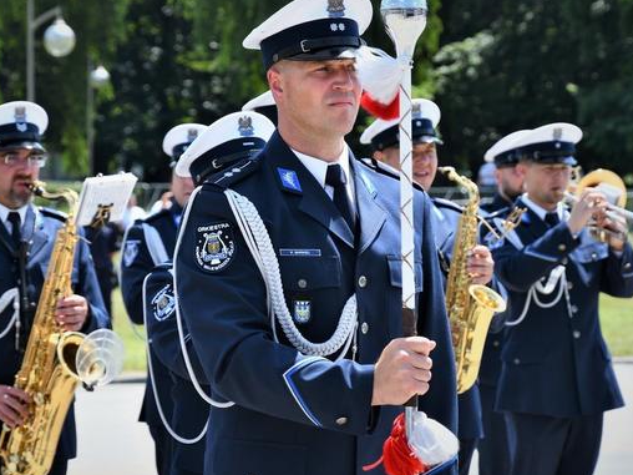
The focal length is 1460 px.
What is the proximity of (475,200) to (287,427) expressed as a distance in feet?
12.0

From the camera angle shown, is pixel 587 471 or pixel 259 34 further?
pixel 587 471

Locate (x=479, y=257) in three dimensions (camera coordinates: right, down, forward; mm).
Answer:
(736, 90, 6640)

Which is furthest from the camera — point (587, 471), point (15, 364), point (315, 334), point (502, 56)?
point (502, 56)

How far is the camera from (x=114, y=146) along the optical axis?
51.1 metres

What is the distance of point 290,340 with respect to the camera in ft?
12.3

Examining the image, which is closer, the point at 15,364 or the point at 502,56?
the point at 15,364

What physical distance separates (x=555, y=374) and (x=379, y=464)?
362 centimetres

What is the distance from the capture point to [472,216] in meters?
7.14

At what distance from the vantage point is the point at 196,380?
411cm

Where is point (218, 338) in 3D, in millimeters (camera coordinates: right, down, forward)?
(-245, 252, 3651)

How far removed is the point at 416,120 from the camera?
731 cm

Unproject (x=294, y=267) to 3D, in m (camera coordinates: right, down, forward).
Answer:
(-0.06, 0.08, 3.76)

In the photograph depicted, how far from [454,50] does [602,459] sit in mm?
35498

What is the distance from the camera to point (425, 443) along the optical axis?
3460 millimetres

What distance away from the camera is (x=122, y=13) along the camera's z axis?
109 ft

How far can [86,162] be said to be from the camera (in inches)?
1349

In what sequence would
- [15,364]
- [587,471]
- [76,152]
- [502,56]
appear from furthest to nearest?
[502,56], [76,152], [587,471], [15,364]

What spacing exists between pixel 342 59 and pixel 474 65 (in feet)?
136

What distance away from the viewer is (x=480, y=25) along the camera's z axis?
155ft

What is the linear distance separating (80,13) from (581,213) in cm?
2673

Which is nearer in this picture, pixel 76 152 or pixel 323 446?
pixel 323 446

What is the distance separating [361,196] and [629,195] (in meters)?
32.6
